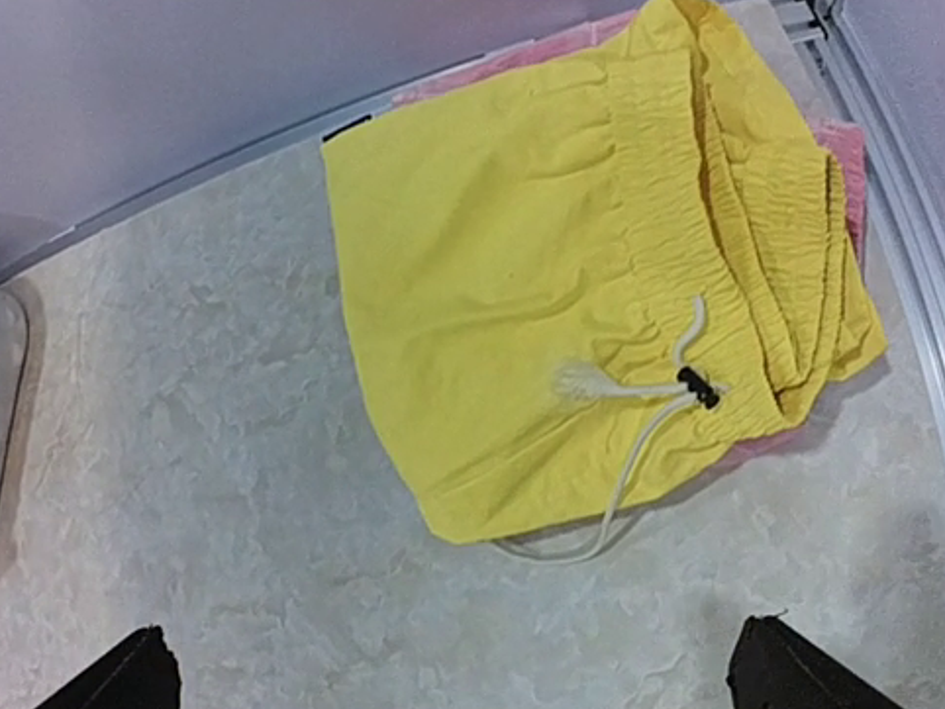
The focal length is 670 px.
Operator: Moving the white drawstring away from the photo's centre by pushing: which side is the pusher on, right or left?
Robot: left
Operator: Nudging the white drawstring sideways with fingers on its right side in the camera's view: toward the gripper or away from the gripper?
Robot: toward the gripper
